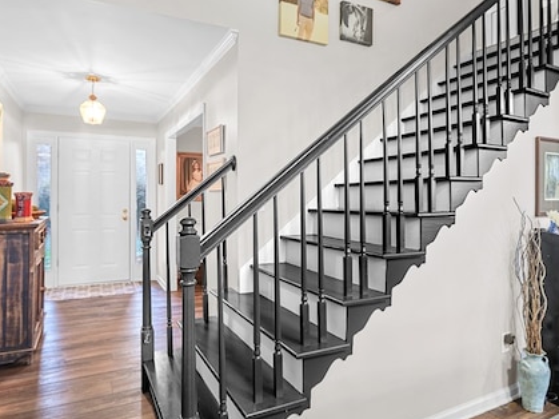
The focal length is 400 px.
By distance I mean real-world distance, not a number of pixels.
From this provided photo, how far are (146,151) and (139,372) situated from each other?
11.9 feet

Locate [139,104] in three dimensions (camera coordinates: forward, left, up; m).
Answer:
(4.89, 1.65, 1.26)

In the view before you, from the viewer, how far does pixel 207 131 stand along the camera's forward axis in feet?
11.0

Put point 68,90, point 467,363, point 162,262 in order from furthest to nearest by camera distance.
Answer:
point 162,262 > point 68,90 > point 467,363

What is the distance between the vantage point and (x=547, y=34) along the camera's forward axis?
2565 millimetres

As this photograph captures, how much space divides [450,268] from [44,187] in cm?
518

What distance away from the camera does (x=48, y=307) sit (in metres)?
4.63

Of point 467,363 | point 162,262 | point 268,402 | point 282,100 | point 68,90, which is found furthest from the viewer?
point 162,262

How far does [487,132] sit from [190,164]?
4722 mm

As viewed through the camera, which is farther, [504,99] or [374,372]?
[504,99]

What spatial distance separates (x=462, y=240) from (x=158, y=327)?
292 centimetres

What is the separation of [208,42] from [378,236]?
180 centimetres

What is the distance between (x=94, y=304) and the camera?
4.69 meters

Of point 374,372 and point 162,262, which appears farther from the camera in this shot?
point 162,262

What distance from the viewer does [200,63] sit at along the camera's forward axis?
10.8ft

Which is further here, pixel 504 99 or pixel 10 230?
pixel 10 230

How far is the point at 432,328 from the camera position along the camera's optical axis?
2110 mm

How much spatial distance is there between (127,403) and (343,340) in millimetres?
1494

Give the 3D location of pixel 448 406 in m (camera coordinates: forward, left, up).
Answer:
(2.21, -0.95, -1.09)

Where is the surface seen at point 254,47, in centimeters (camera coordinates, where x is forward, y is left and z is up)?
(262, 16, 107)

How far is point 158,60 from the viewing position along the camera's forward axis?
3.34 m

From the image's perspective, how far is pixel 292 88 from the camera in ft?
8.98

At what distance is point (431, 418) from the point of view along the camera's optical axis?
2.15 m
